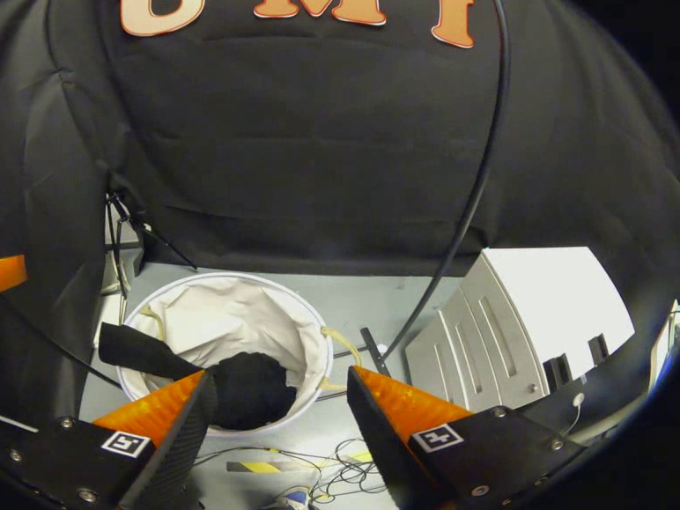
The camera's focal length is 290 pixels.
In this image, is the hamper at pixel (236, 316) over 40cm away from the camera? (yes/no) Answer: Yes
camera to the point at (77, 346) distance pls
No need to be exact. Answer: About 69cm
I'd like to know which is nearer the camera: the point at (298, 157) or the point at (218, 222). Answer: The point at (298, 157)
